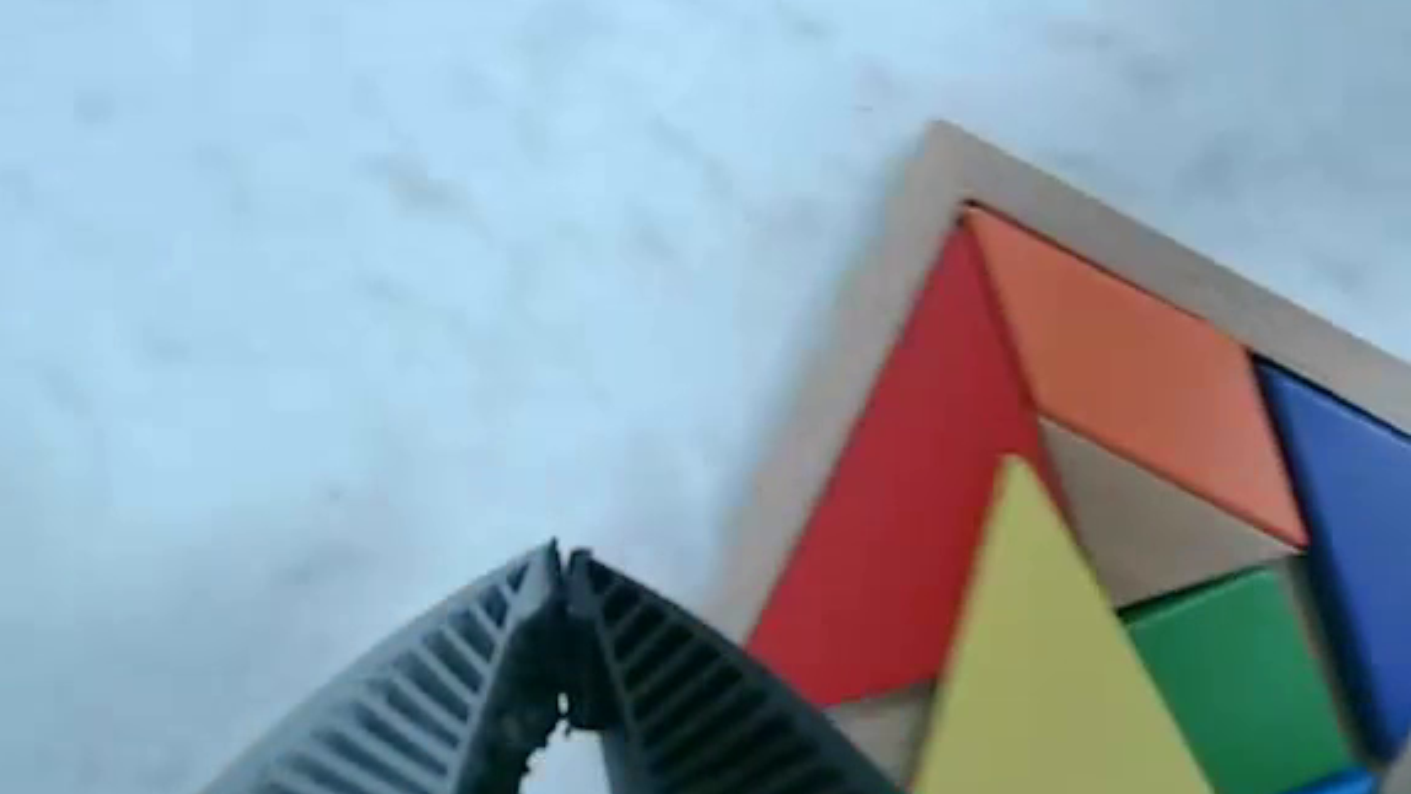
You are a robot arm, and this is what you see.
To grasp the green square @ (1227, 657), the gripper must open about 23 mm.
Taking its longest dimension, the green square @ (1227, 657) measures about 36 mm.
